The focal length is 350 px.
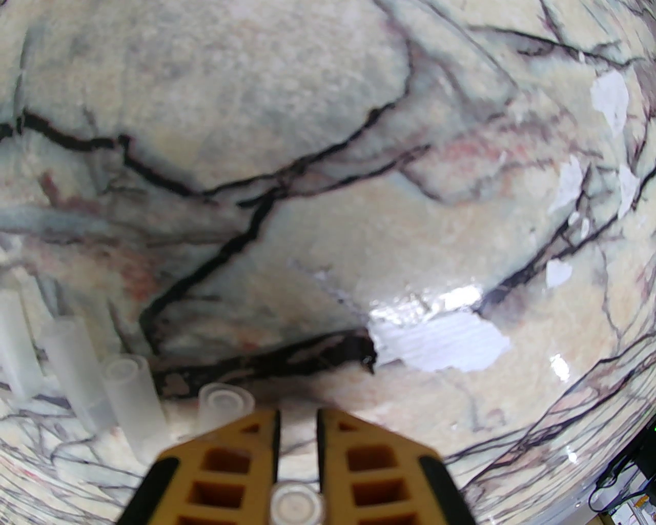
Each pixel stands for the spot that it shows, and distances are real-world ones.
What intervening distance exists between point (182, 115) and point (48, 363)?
0.093 metres

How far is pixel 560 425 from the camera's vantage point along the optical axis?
4.57 inches

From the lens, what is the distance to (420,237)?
0.269 ft

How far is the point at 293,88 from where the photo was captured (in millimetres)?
71

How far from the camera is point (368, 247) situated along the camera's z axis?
82mm

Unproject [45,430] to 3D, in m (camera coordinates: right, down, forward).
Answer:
(-0.109, 0.077, 0.098)

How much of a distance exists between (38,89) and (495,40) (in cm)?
12.8

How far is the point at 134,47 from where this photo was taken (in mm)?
64

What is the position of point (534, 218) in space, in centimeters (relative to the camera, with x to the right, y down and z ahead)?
(7.0, -1.0, 8.2)

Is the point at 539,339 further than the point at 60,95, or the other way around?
the point at 539,339

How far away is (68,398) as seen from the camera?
77mm

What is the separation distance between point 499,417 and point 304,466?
7.9 centimetres

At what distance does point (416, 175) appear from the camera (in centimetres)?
7.8

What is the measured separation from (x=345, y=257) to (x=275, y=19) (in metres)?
0.060

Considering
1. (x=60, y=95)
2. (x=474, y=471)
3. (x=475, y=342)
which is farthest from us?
(x=474, y=471)

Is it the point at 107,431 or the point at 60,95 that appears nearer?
the point at 60,95

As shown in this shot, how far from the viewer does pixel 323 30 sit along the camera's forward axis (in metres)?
0.067
